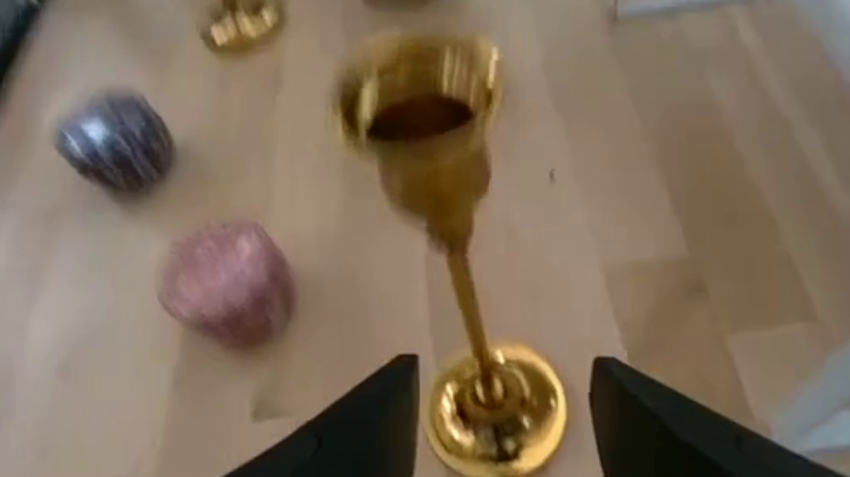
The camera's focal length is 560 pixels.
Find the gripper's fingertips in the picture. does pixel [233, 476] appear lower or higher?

lower

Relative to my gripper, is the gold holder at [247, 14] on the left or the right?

left

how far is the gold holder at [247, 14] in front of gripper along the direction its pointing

around 390 mm

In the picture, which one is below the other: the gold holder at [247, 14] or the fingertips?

the fingertips

